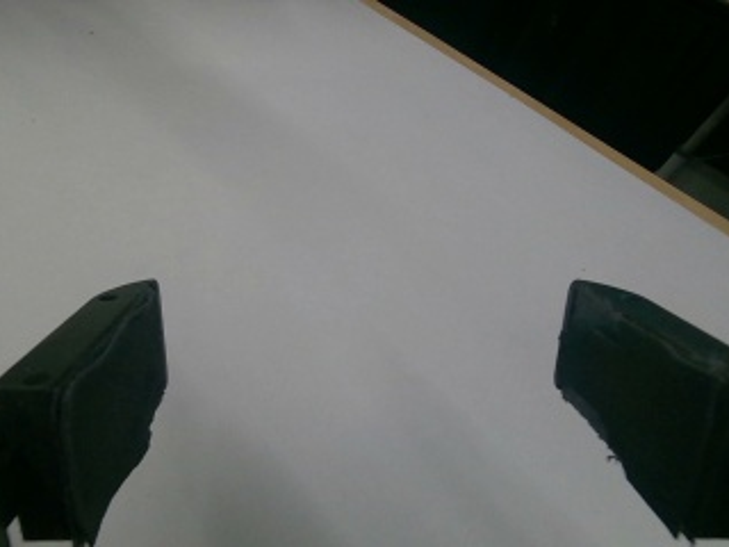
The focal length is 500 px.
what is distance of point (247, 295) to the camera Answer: The image puts point (247, 295) at a depth of 0.172 m.
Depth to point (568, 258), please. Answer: From the viewpoint of this photo, point (568, 258) is 0.268 m away.
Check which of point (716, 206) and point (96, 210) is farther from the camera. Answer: Depth comparison of point (716, 206) and point (96, 210): the farther is point (716, 206).
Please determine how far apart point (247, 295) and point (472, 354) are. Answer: Point (247, 295) and point (472, 354) sit about 0.088 m from each other.
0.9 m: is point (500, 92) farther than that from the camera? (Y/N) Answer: N
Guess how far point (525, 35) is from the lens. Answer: The z-distance from the camera to point (525, 35) is 1.399 m.
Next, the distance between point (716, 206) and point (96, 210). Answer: Taking depth into account, point (716, 206) and point (96, 210) are 1.732 m apart.
